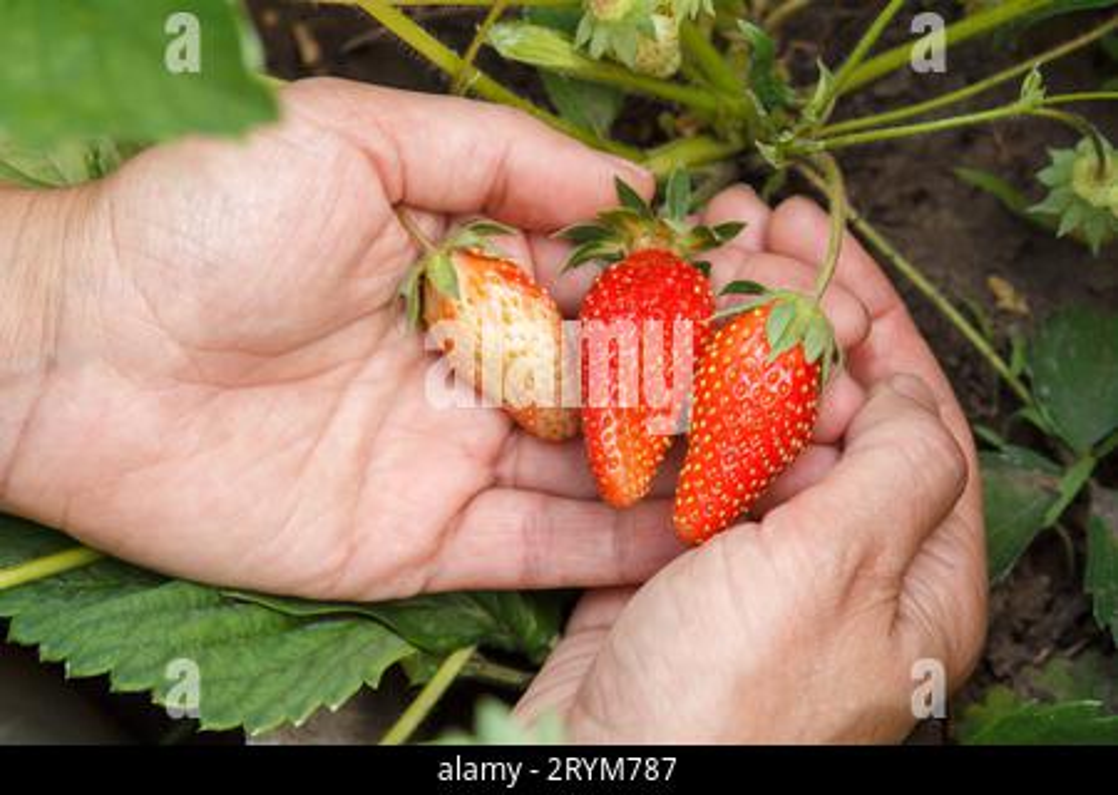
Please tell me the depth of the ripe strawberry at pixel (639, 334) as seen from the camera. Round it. 37 centimeters.
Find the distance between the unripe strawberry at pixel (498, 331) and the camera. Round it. 37 centimeters.
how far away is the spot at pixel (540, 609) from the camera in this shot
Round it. 40 centimeters.
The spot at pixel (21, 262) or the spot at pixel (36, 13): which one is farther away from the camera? The spot at pixel (21, 262).
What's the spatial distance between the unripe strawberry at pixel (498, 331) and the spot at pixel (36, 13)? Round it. 12 centimeters.
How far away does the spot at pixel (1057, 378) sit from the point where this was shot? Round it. 42 centimeters.
